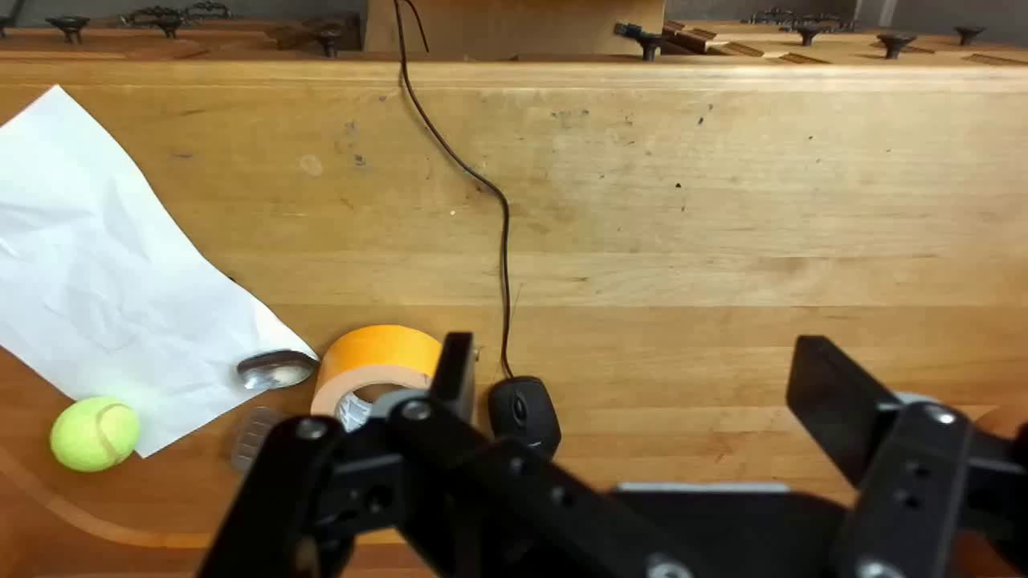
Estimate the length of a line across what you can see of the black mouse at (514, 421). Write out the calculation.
Actual size ≈ 5.8 cm
Opposite edges: (492, 427), (555, 411)
Size in pixels = √((555 − 492)² + (427 − 411)²) = 65 px
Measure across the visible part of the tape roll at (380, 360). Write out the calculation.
Actual size ≈ 10.7 cm
Opposite edges: (311, 403), (430, 336)
Size in pixels = √((430 − 311)² + (403 − 336)²) = 137 px
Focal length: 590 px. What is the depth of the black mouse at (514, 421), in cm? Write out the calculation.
Depth = focal length × actual size ÷ size in pixels = 590 × 5.8 ÷ 65 = 52.6 cm
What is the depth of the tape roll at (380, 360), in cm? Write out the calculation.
Depth = focal length × actual size ÷ size in pixels = 590 × 10.7 ÷ 137 = 46.1 cm
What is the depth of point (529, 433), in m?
0.530
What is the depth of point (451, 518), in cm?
9.8
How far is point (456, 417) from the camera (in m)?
0.115
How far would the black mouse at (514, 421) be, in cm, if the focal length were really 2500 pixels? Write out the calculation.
Depth = focal length × actual size ÷ size in pixels = 2500 × 5.8 ÷ 65 = 223.1 cm
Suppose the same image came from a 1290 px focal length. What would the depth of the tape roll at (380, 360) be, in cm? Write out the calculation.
Depth = focal length × actual size ÷ size in pixels = 1290 × 10.7 ÷ 137 = 100.8 cm
